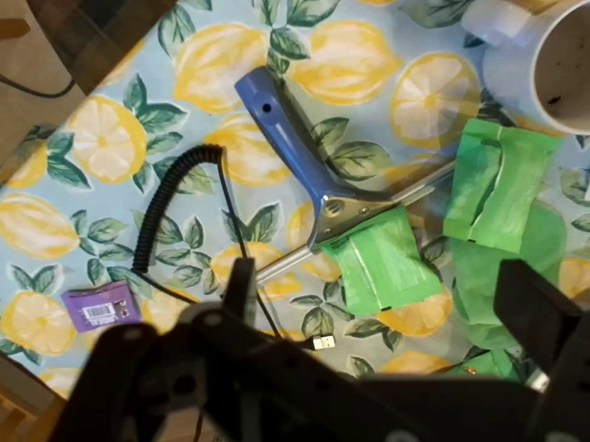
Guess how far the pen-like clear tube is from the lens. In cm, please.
I can't see the pen-like clear tube here.
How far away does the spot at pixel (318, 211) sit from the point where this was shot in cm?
About 38.8 centimetres
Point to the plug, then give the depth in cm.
(322, 343), 46.1 centimetres
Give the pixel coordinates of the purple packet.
(102, 307)
